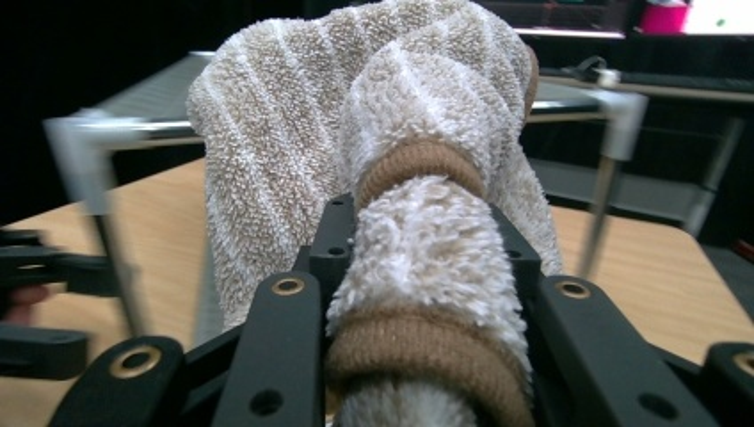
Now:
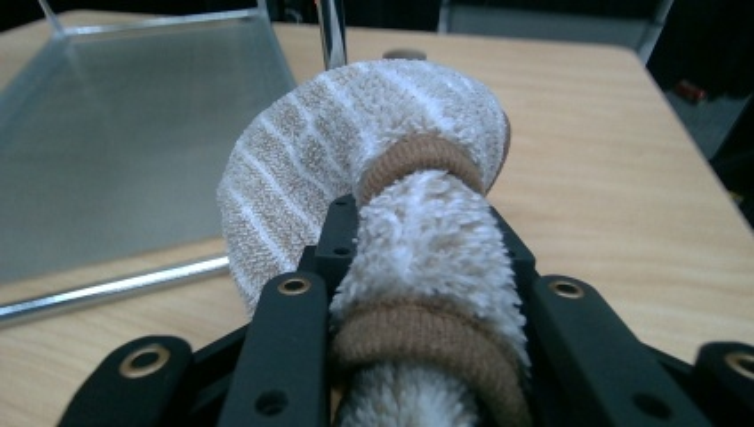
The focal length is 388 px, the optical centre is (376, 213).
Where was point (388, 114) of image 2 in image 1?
moved
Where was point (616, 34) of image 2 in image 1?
[666, 194]
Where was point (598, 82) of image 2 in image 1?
[661, 259]
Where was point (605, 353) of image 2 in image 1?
on the gripper
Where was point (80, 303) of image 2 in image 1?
hidden
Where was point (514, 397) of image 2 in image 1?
on the gripper
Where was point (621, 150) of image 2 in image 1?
[689, 325]
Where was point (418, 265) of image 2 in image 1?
moved
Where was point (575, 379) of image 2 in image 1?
on the gripper
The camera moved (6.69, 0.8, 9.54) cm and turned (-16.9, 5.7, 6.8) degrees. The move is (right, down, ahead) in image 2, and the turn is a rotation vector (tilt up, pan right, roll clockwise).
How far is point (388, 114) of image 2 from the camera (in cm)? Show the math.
In image 1: it moved, so can't triangulate
Depth ≈ 10.4 cm
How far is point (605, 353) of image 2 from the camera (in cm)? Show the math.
In image 1: it moves with the camera, so can't triangulate
Depth ≈ 5.6 cm
